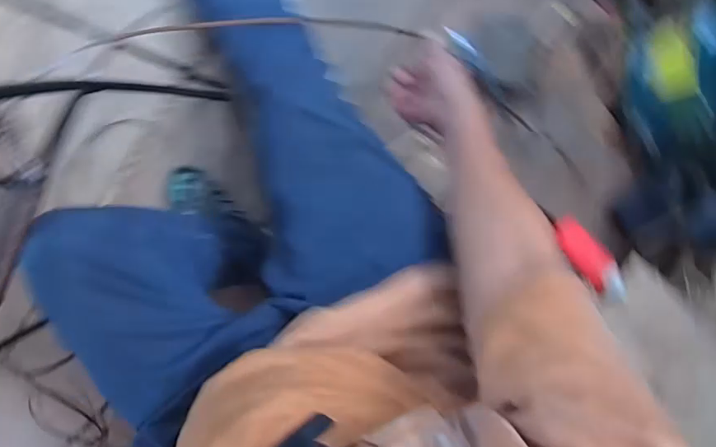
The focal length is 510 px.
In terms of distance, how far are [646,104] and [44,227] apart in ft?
3.07

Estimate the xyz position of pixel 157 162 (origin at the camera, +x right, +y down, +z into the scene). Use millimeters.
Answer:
(-356, -106, 851)

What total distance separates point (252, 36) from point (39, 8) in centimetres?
43.3

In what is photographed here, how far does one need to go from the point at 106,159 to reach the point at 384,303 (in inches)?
26.84

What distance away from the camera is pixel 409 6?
775 mm

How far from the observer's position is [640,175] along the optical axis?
0.79 meters

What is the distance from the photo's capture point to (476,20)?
2.624 feet

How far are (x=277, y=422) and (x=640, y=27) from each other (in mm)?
1004

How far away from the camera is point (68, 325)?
1.536ft

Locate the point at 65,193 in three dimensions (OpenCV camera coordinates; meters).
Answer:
(-0.577, -0.048, 0.889)

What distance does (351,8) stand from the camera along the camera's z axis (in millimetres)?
755

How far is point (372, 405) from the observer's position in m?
0.36

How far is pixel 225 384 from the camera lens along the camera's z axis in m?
0.40

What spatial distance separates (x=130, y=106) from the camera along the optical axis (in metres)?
0.83

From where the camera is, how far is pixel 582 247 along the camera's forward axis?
30.19 inches

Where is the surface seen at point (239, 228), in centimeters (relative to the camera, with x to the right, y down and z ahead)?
(-18.3, 0.8, 77.0)
